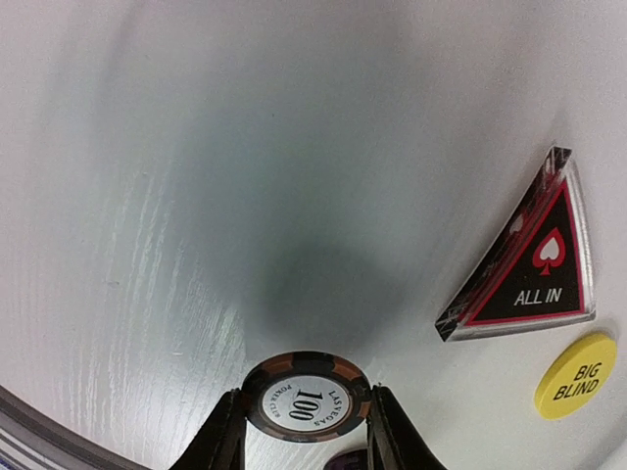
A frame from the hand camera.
- is the camera less than 2 in away from the point at <97, 291>
Write 1 for yes and 0 for no.
- 0
- distance camera the point at <213, 228>
Reply in plain English.
- The distance between the camera and the point at <213, 228> comes out to 3.6 in.
- Guess how far the point at <299, 230> is from the lens. Reply in plain English.
- The point at <299, 230> has a depth from the camera of 3.6 in.
- Tell me how far into the scene the point at <308, 137> sits, measured from the camera. Reply in plain English.
- The point at <308, 137> sits 3.3 in from the camera.
